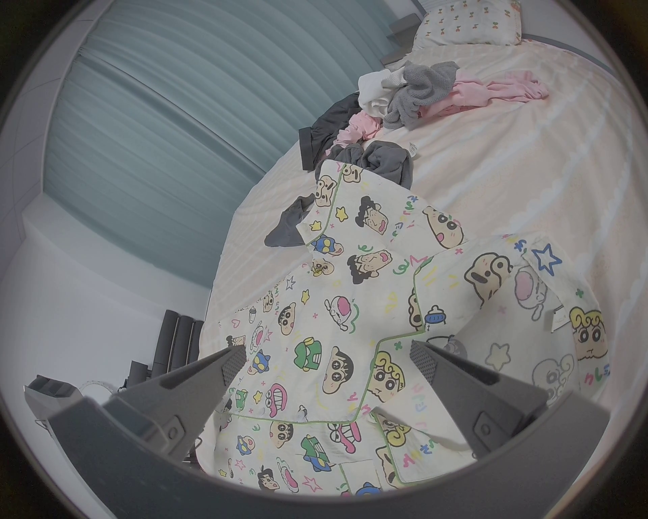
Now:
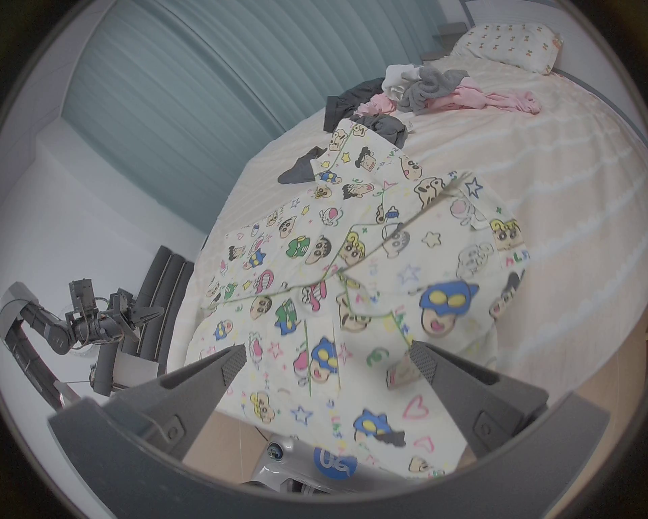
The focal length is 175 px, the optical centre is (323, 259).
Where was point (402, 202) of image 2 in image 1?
[449, 298]
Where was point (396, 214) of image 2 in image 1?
[441, 317]
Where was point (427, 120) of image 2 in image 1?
[429, 135]
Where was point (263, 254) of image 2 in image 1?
[267, 357]
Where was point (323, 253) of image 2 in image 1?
[345, 376]
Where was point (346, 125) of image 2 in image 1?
[332, 169]
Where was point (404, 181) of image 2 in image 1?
[441, 255]
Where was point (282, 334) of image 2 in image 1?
[316, 469]
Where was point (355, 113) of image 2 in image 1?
[336, 142]
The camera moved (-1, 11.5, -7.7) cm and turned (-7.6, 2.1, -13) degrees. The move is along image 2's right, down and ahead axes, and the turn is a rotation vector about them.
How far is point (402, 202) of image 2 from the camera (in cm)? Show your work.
Same point in image 1: (449, 298)
Lens distortion: too large to triangulate
Estimated depth ≈ 21.3 cm
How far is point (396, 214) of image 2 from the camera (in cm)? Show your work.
Same point in image 1: (441, 317)
Lens distortion: too large to triangulate
Estimated depth ≈ 21.9 cm
